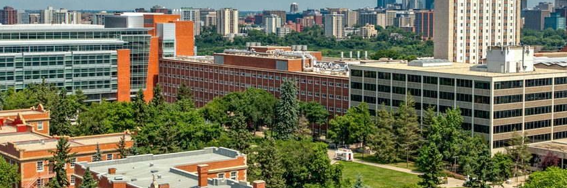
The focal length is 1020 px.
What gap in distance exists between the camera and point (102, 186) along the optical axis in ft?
219

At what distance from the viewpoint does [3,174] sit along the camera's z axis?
7594 cm

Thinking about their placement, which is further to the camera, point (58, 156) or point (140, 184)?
point (58, 156)

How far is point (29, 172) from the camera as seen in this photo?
264 feet

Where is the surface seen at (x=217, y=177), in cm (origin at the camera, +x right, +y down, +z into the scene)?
(-468, 590, 7243)

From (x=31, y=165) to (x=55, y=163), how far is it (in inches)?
116

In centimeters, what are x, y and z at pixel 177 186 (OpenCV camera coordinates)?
(-669, 587, 6488)

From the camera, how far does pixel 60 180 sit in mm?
72151

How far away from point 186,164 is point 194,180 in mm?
6321

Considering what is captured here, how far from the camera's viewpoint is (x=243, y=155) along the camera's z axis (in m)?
77.1

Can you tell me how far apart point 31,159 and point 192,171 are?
14.9 m

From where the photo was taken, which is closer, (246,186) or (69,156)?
(246,186)

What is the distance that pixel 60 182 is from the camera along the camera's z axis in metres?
72.2

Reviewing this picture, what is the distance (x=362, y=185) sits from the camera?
235ft

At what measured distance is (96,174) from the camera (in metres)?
68.1

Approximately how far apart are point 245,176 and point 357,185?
10.3 meters

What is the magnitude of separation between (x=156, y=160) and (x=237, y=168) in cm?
645

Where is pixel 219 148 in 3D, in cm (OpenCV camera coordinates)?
(-492, 418, 7860)

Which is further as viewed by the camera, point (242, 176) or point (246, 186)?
point (242, 176)

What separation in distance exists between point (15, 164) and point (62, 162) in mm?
5611

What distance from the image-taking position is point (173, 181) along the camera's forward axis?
218ft
